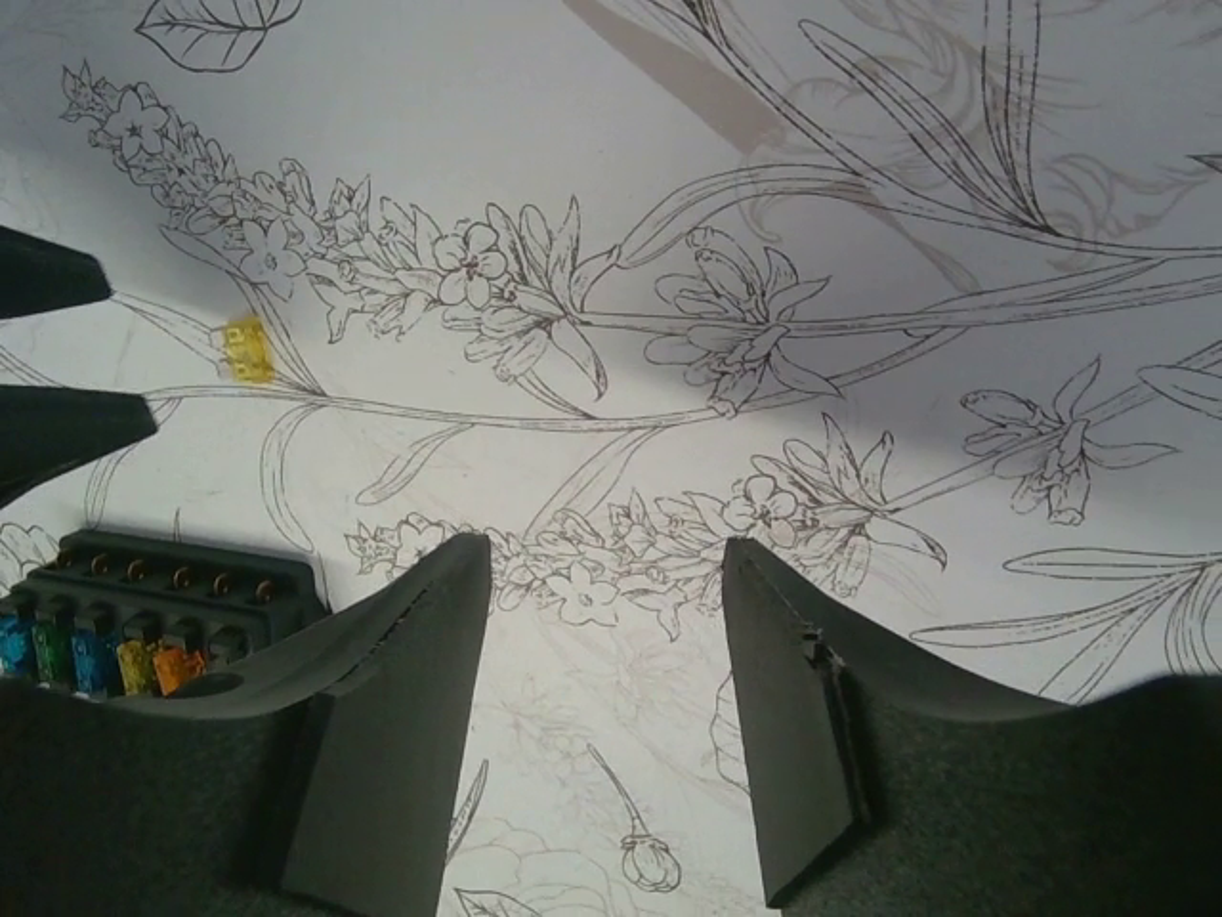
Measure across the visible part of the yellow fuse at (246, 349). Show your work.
Physical size ≈ 1.9 cm
Opposite edges: (239, 319), (255, 383)
Size in pixels = √((255 − 239)² + (383 − 319)²) = 66 px
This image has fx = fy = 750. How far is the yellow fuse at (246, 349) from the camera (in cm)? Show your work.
Distance = focal length × physical size ÷ size in pixels = 750 × 1.9 ÷ 66 = 21.6 cm
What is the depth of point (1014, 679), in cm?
19.1
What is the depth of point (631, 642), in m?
0.216
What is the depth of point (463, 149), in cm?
19.1
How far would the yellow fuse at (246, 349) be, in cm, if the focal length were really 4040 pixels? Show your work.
Distance = focal length × physical size ÷ size in pixels = 4040 × 1.9 ÷ 66 = 116.3 cm
